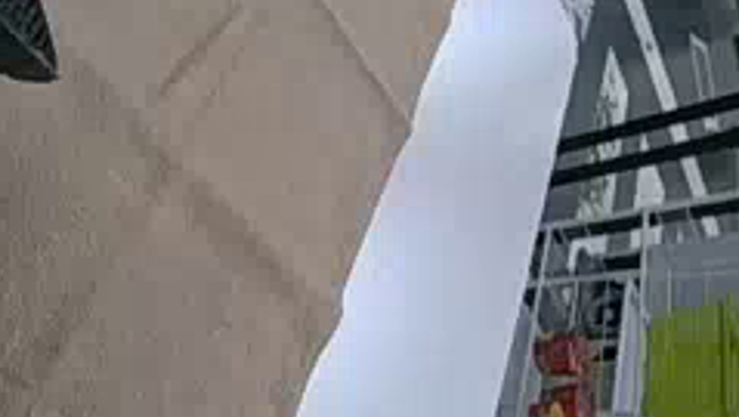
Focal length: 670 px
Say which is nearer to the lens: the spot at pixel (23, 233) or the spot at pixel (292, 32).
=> spot at pixel (23, 233)
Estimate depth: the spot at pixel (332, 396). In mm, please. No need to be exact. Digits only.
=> 424
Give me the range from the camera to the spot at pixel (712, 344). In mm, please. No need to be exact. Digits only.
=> 1526
